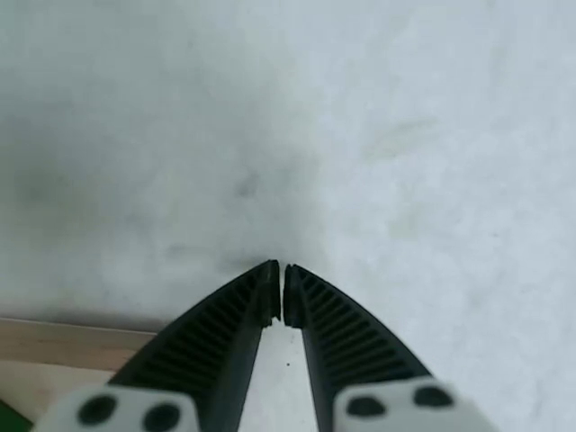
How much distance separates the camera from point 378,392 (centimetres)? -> Roughly 7.4 centimetres.
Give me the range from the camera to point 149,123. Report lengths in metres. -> Roughly 0.123 metres.
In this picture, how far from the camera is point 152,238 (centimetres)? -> Roughly 13.8 centimetres.
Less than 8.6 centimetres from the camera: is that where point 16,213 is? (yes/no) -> No.
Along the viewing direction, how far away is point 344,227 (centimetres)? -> Roughly 13.3 centimetres.
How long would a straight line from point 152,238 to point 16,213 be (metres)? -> Roughly 0.046 metres.
